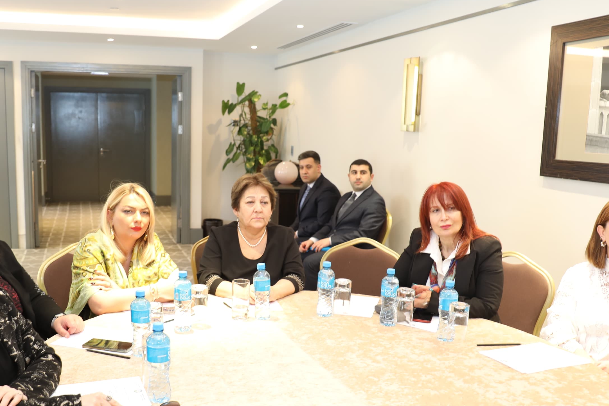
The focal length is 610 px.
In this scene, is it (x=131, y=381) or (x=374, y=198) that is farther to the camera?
(x=374, y=198)

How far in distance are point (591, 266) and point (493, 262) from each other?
42 cm

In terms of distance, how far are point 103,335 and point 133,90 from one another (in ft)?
40.7

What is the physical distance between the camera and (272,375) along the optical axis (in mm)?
2011

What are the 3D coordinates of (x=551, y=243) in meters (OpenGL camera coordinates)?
(1.61, -0.27, -4.11)

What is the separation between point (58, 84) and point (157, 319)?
12.4m

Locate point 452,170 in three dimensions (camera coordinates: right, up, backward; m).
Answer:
(1.20, 0.26, -5.15)

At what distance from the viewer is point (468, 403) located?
6.10 ft

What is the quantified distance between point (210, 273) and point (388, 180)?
10.6 ft

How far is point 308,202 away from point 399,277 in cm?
329

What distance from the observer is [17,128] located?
8200 mm

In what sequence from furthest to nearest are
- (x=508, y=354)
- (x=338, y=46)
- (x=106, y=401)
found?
(x=338, y=46)
(x=508, y=354)
(x=106, y=401)

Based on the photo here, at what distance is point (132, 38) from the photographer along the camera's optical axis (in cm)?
780

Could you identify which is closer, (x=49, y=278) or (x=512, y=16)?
(x=49, y=278)

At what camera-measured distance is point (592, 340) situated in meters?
2.74

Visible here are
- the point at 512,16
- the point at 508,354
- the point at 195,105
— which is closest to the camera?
the point at 508,354

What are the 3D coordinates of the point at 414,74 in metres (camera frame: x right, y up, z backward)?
(0.96, 1.12, -5.53)

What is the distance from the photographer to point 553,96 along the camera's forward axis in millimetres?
4072

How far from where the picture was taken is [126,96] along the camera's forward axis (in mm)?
13998

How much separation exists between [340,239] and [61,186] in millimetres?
10133

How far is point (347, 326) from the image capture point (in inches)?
102

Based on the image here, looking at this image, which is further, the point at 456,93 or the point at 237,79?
the point at 237,79

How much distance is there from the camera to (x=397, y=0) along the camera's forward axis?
5.31 metres
